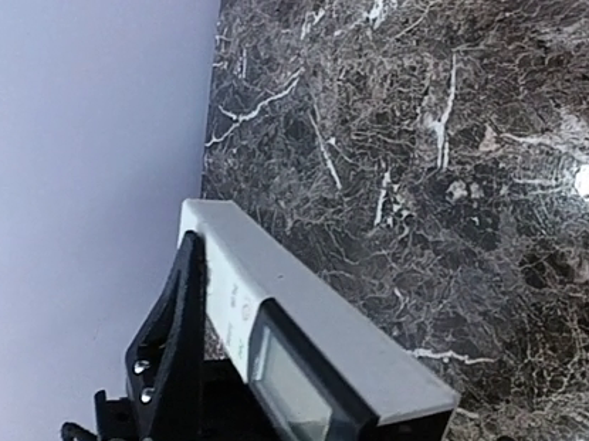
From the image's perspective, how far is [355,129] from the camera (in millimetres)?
363

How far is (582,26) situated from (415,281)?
7.17 inches

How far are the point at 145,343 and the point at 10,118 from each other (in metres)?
0.57

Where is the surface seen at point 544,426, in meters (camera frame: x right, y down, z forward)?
(0.125, 0.103, 0.207)

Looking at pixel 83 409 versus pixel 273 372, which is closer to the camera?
pixel 273 372

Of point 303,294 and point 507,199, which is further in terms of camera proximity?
point 507,199

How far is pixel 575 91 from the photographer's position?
7.87 inches

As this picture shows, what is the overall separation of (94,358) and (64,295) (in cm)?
11.2

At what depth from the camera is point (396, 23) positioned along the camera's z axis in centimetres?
32.0

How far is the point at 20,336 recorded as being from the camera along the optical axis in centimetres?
64.5

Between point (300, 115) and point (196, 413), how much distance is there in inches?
12.85

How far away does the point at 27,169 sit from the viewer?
0.63m

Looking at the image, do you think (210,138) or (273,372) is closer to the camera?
(273,372)

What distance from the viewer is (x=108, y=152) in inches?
26.71

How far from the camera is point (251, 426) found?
0.18 meters

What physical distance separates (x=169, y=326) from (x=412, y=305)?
6.71 inches

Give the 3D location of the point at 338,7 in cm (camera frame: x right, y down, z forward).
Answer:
(3.7, -18.2, 38.9)

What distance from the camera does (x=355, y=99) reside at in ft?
1.20

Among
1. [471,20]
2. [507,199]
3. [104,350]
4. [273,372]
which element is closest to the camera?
[273,372]

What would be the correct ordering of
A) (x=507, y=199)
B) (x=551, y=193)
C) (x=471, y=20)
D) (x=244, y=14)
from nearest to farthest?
(x=551, y=193) < (x=507, y=199) < (x=471, y=20) < (x=244, y=14)

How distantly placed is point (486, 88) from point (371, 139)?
0.11m

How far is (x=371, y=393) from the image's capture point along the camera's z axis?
88mm

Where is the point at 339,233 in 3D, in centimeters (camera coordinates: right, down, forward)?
(3.5, 1.0, 37.9)
